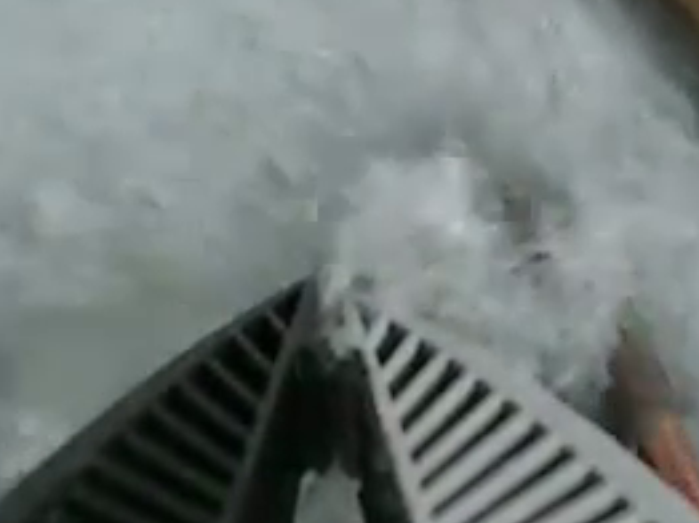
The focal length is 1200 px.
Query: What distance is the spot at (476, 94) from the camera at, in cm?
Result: about 26 cm
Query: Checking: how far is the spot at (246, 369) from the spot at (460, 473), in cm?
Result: about 3 cm
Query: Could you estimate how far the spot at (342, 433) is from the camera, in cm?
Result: about 12 cm
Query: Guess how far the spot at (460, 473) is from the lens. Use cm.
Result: about 10 cm
